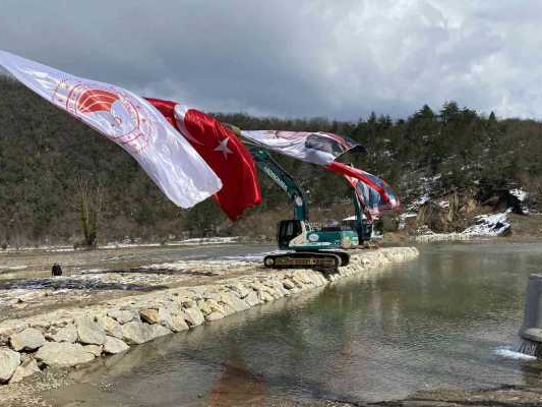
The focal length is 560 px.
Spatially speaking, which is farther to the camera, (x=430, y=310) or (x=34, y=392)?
(x=430, y=310)

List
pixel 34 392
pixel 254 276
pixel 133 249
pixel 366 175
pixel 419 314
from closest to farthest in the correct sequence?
pixel 34 392, pixel 419 314, pixel 254 276, pixel 366 175, pixel 133 249

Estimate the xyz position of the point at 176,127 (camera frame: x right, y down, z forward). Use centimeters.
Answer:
(-249, -200, 1476)

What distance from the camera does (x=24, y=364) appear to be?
352 inches

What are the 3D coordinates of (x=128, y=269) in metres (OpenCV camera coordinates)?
(-5.86, 2.70, 22.99)

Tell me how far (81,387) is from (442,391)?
17.2 feet

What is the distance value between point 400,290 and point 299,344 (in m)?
8.86

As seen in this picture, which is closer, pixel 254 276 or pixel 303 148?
pixel 254 276

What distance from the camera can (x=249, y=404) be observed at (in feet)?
24.5

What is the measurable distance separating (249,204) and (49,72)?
5334 mm

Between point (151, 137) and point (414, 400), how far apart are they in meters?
6.98

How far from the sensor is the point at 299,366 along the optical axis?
9371mm

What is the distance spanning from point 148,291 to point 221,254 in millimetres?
20027

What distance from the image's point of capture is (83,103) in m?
11.0

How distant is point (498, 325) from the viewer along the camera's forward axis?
1270cm

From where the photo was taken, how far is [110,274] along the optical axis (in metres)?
20.4

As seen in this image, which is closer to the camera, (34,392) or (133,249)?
(34,392)

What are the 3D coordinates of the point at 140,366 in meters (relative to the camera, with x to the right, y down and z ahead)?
(-2.21, 2.78, 9.50)

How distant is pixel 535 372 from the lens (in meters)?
8.81

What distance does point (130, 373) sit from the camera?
356 inches

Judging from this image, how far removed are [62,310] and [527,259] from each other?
2674 centimetres

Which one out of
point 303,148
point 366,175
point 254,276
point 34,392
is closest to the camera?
point 34,392

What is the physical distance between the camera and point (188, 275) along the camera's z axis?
19.9 metres
